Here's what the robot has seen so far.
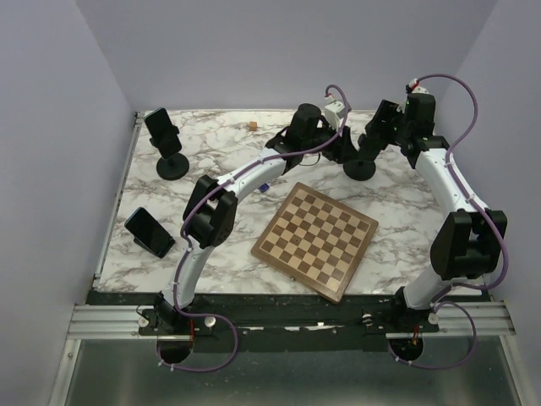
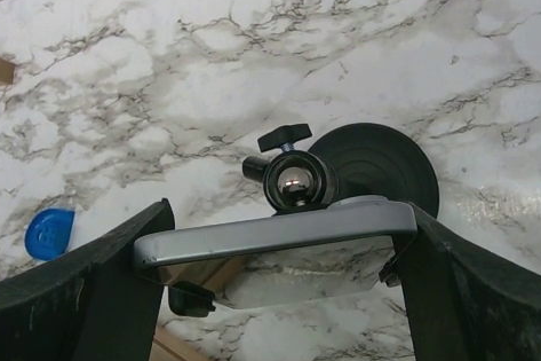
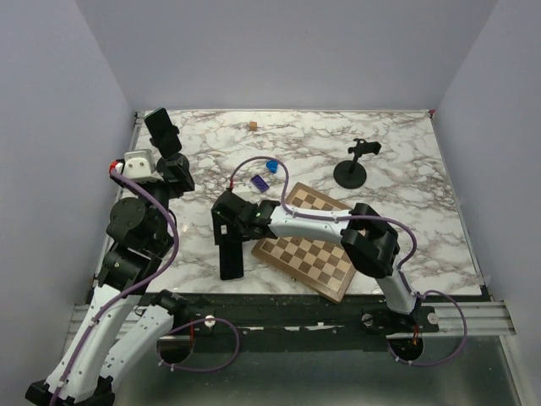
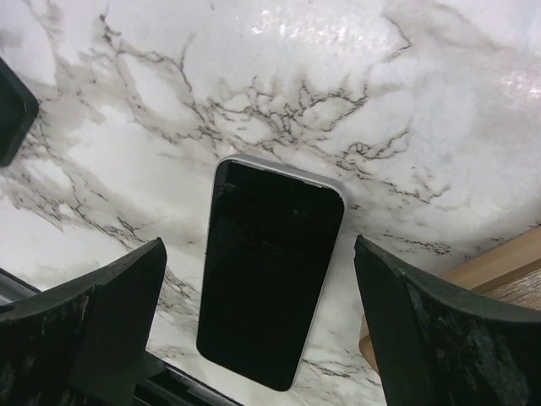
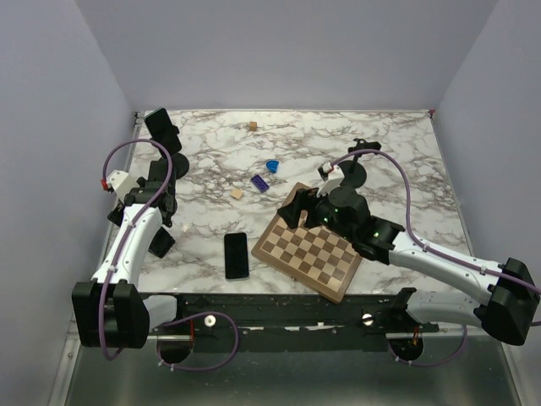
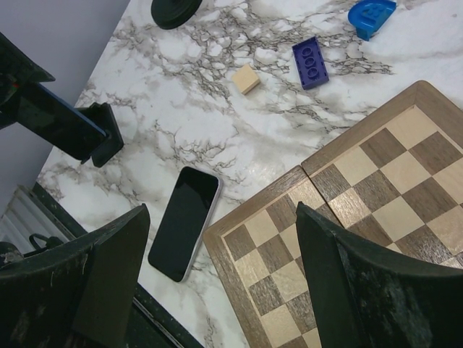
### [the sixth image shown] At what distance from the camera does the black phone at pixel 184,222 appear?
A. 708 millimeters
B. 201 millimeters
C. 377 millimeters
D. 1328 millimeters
C.

